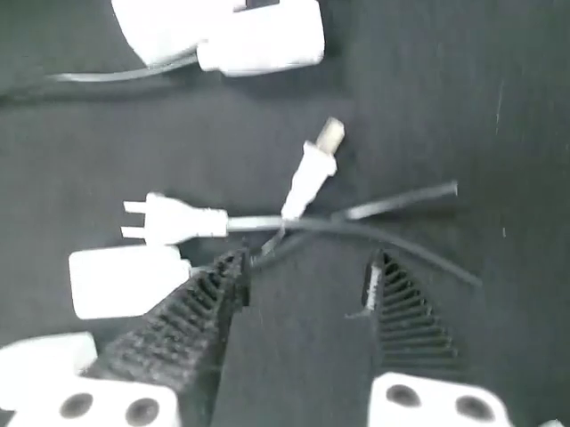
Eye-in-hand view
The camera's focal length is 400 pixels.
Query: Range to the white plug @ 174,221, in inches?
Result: That's 7.6 in.
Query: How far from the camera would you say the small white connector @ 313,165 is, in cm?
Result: The depth is 18.3 cm.
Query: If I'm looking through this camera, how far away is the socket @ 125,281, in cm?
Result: Somewhere near 18.9 cm.
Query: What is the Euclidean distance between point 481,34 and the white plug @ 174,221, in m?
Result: roughly 0.168 m
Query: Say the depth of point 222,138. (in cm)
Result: Estimated at 20.3 cm.
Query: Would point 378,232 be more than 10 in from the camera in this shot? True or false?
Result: False
